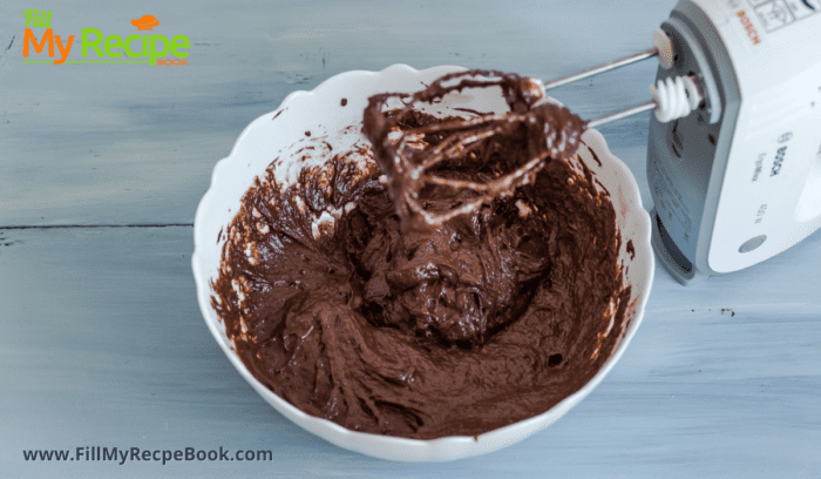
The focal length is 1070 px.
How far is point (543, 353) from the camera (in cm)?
58.4
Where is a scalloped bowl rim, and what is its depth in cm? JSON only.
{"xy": [392, 442], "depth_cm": 49.4}
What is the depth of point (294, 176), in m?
0.629
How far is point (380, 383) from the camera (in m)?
0.570
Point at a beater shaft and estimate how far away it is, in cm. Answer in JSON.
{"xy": [602, 68], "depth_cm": 53.1}
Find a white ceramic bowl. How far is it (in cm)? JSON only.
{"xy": [332, 121], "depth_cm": 61.8}
